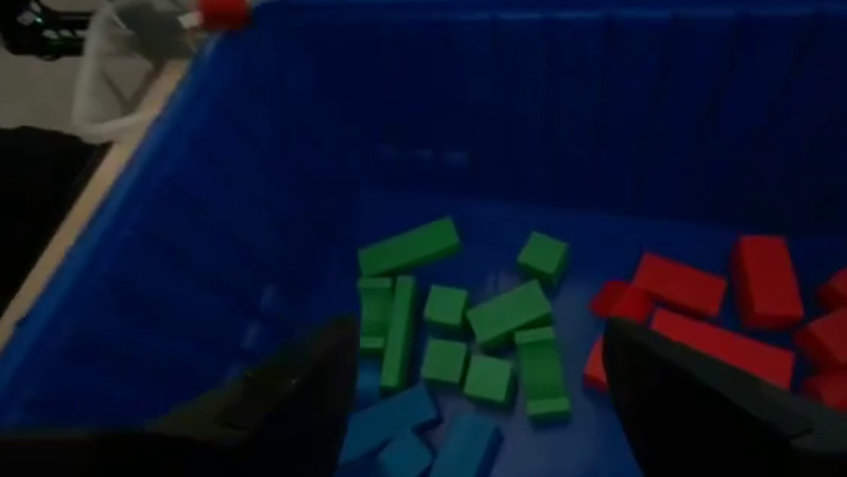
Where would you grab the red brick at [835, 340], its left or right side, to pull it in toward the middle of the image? left
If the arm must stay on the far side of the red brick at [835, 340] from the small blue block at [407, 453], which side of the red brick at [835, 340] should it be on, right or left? right
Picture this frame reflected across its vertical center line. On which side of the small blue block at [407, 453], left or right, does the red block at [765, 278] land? left
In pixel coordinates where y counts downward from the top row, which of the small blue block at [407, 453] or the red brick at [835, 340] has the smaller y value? the red brick
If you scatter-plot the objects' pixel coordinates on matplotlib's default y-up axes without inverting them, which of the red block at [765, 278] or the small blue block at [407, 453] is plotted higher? the small blue block
